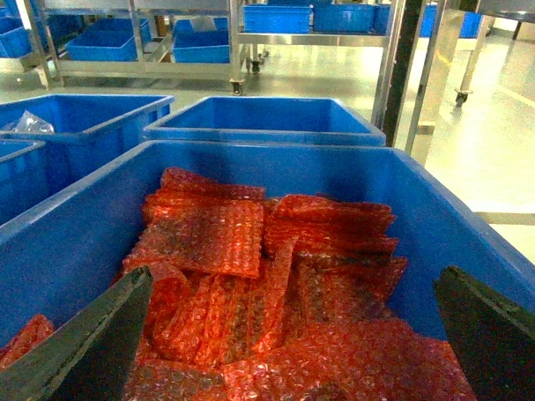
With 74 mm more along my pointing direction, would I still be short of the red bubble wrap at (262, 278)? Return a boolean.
true
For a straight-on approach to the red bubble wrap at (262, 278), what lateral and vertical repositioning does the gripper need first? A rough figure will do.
The planar move that aligns the end effector with the red bubble wrap at (262, 278) is 8 mm left and 172 mm down.
